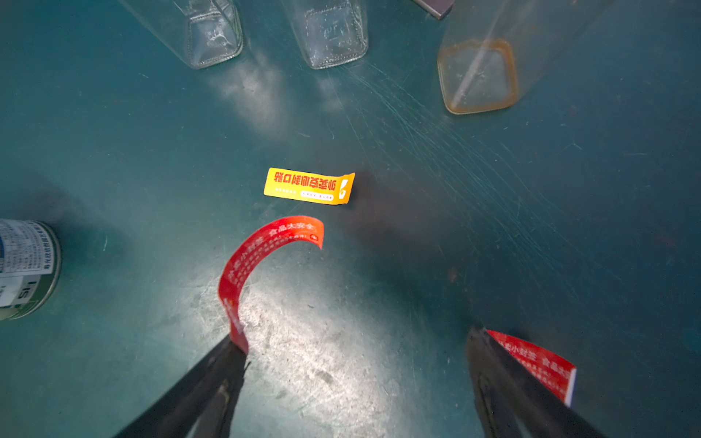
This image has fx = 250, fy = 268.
need width of the label at 300,186
(in mm)
Answer:
21 mm.
Please, the length of the label at 300,186 (mm)?
Answer:
70 mm.
Looking at this photo, what's the depth of the label at 300,186 (mm)?
Answer:
193 mm.
